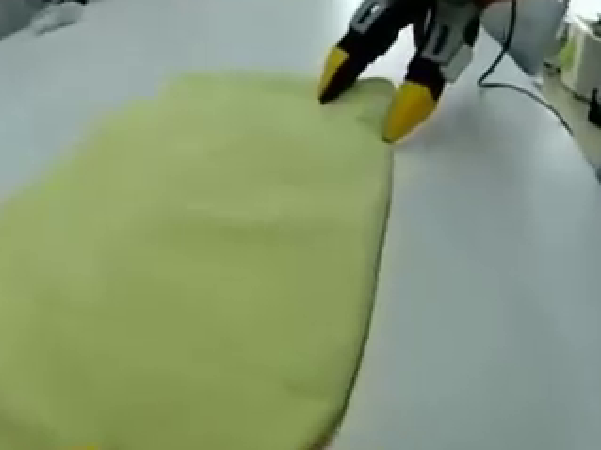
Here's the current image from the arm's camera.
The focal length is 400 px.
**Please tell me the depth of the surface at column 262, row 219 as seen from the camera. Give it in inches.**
Around 7.8 in.

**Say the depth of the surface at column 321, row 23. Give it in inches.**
It's about 24.1 in away.

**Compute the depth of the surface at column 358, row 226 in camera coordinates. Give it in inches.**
The camera is 8.0 in from the surface at column 358, row 226.

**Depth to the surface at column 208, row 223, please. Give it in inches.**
Roughly 7.6 in.

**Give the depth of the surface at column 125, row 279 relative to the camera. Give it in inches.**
Around 6.3 in.

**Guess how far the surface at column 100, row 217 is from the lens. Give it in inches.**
Close to 7.6 in.

